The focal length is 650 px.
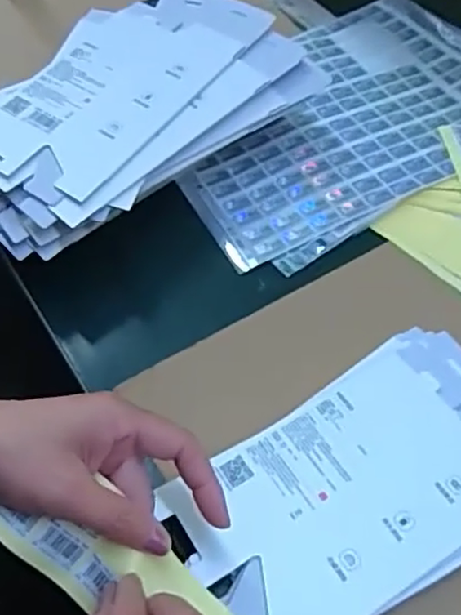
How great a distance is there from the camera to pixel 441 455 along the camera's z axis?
17.21 inches

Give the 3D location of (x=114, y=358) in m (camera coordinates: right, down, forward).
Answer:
(-0.089, 0.038, 0.487)

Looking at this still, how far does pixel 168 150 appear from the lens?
1.590 feet

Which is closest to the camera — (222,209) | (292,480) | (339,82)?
(292,480)

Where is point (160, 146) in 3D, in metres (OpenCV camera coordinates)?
(-0.054, -0.122, 0.482)

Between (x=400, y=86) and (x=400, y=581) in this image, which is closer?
(x=400, y=581)

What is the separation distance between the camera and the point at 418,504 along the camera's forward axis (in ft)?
1.37

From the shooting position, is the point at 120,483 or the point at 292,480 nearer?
the point at 120,483

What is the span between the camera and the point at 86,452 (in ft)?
1.13

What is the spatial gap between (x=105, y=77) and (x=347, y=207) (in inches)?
9.02

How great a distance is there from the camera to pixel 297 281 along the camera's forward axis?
0.53 meters

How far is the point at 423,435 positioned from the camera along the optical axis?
1.458 feet

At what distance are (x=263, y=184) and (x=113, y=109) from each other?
6.00 inches

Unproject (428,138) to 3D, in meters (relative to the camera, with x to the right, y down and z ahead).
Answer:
(0.181, -0.158, 0.616)

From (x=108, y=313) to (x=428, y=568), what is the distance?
0.28 m

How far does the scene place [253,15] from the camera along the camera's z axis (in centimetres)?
56.6

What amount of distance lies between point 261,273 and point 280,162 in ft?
0.40

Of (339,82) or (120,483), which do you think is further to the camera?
(339,82)

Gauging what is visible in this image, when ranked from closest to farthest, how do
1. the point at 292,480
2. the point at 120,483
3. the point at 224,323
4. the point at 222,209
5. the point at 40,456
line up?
the point at 40,456 < the point at 120,483 < the point at 292,480 < the point at 224,323 < the point at 222,209

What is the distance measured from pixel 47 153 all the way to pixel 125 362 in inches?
6.58

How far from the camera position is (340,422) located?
0.45 m

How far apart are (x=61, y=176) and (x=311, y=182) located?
0.23 m

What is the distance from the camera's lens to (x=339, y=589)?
38.7 cm
